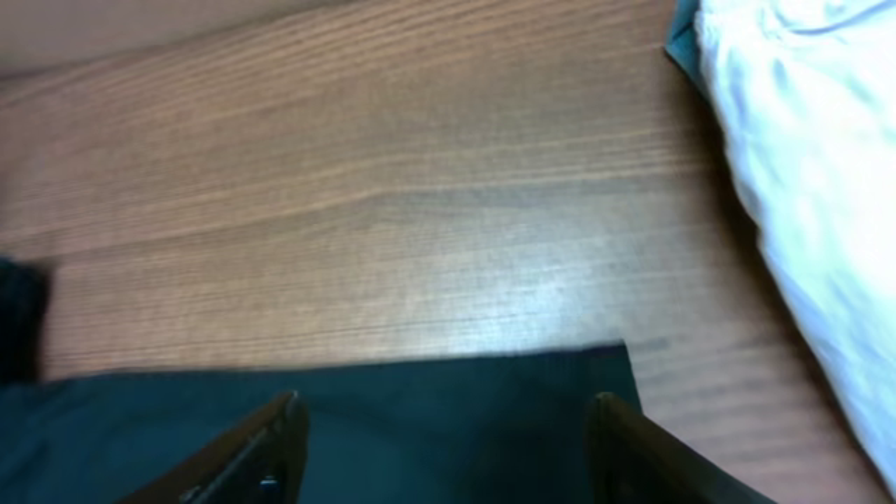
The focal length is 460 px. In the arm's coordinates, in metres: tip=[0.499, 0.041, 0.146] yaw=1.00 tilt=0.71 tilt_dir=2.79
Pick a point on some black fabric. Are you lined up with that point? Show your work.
Black fabric: pixel (440, 431)
Spot straight below the gripper: (496, 390)
Error right in the image ~ -0.031 m
Error up in the image ~ -0.022 m
Image right, in the arm's axes = (cos(yaw), sin(yaw)) = (cos(1.00), sin(1.00)) = (0.540, 0.841)
Image up, in the arm's axes = (-sin(yaw), cos(yaw)) = (-0.841, 0.540)
Move = error right * image right + error up * image up = -0.031 * (0.540, 0.841) + (-0.022) * (-0.841, 0.540) = (0.002, -0.038) m
New position = tip + move = (0.499, 0.041) + (0.002, -0.038) = (0.501, 0.003) m
Distance to move = sqrt(0.002**2 + (-0.038)**2) = 0.038 m
Lined up (within 0.02 m)? 0.038 >= 0.02, so no
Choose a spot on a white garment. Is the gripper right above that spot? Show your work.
White garment: pixel (798, 65)
Spot straight below the gripper: (496, 390)
Error right in the image ~ 0.118 m
Error up in the image ~ 0.116 m
Image right, in the arm's axes = (cos(yaw), sin(yaw)) = (cos(1.00), sin(1.00)) = (0.540, 0.841)
Image up, in the arm's axes = (-sin(yaw), cos(yaw)) = (-0.841, 0.540)
Move = error right * image right + error up * image up = 0.118 * (0.540, 0.841) + 0.116 * (-0.841, 0.540) = (-0.034, 0.162) m
New position = tip + move = (0.499, 0.041) + (-0.034, 0.162) = (0.465, 0.203) m
Distance to move = sqrt((-0.034)**2 + 0.162**2) = 0.166 m
Lined up (within 0.02 m)? 0.166 >= 0.02, so no
